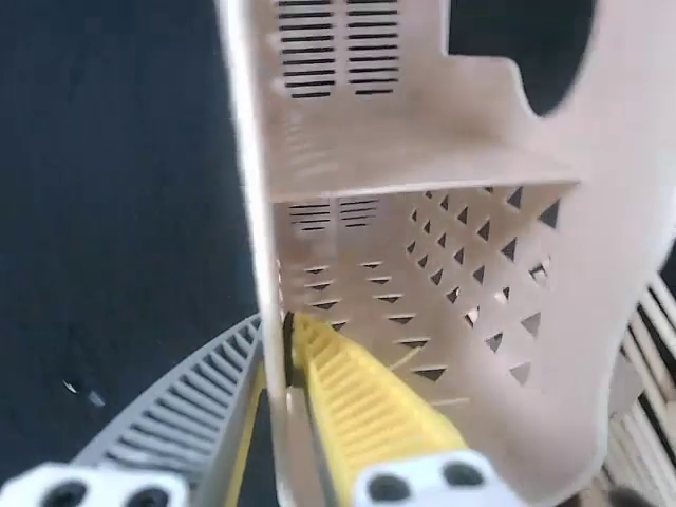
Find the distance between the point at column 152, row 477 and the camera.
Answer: 7.2 cm
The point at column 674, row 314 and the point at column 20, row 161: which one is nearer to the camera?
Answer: the point at column 674, row 314
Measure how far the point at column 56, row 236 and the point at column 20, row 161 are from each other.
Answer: 4.7 cm
